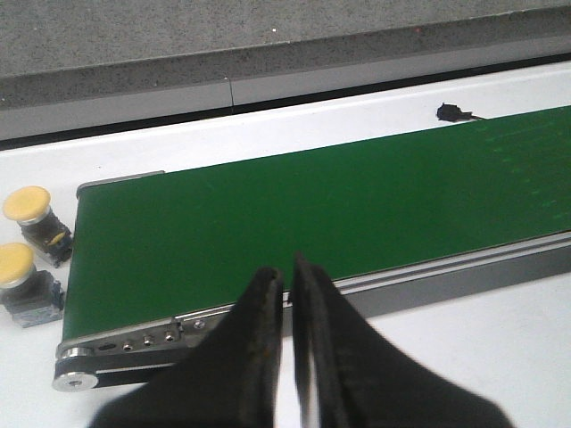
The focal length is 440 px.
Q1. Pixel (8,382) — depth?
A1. I'd say 0.352 m.

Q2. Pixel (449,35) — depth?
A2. I'd say 0.576 m.

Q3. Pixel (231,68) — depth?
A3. I'd say 0.538 m.

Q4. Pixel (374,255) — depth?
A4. I'd say 0.346 m.

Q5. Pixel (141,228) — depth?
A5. I'd say 0.369 m.

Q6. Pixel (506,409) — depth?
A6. I'd say 0.329 m.

